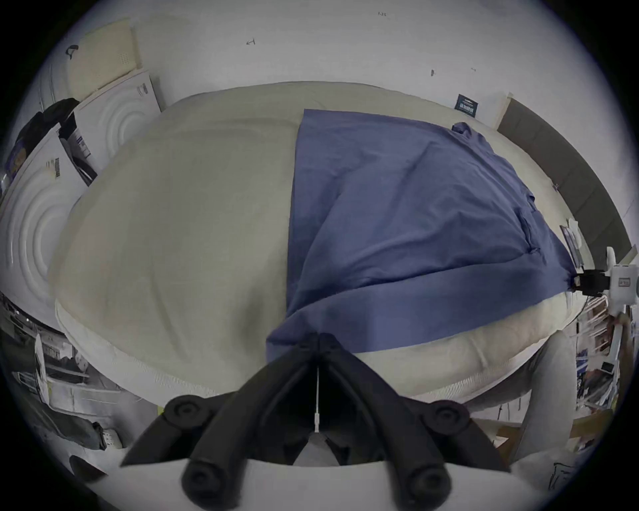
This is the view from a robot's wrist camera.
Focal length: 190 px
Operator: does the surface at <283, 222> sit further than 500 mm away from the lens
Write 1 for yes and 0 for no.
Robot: 0
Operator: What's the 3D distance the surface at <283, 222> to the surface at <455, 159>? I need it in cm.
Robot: 36.6 cm
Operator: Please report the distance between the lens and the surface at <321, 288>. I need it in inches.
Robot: 6.9 in
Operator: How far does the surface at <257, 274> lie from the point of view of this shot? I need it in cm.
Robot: 17.9 cm
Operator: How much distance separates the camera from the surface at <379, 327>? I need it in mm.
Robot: 157 mm
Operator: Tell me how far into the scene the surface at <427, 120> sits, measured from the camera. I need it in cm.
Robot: 42.7 cm
